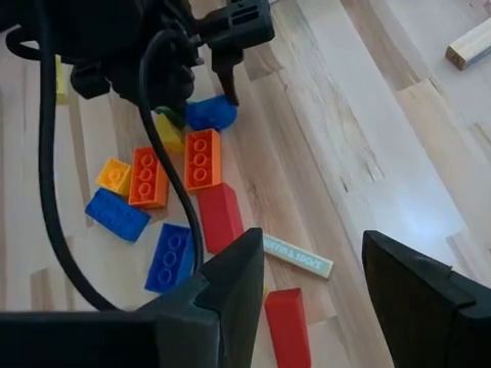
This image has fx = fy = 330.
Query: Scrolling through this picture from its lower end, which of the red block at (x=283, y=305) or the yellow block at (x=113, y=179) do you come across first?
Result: the red block
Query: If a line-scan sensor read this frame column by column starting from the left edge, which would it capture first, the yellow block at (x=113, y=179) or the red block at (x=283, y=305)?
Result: the yellow block
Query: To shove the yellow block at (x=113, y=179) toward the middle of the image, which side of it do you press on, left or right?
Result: left
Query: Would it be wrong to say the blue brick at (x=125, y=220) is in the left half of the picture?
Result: no
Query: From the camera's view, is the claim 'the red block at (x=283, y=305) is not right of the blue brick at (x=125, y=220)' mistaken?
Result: yes
